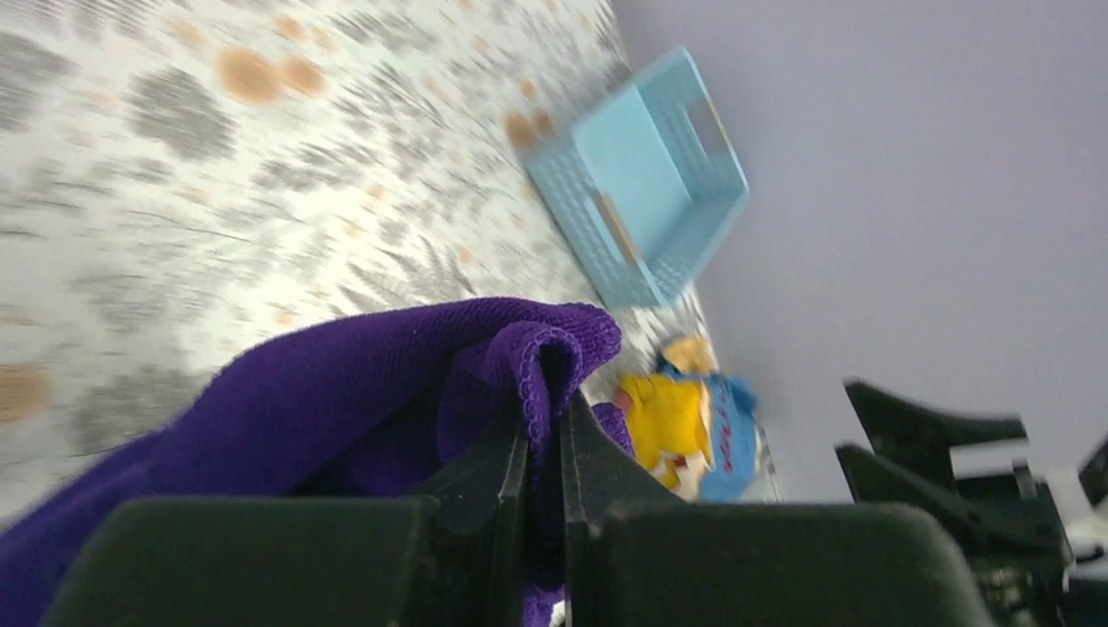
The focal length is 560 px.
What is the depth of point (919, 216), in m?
0.659
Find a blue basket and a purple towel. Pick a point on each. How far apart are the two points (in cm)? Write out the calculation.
Blue basket: at (640, 179), depth ~ 75.3 cm
Purple towel: at (344, 410), depth ~ 13.6 cm
Offset in the image plane ~ 26.6 cm
Depth offset = 75.3 - 13.6 = 61.7 cm
Total distance = sqrt(offset in the image plane**2 + depth offset**2) = sqrt(26.6**2 + 61.7**2) = 67.2 cm
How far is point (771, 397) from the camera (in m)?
0.836
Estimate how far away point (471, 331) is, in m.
0.129
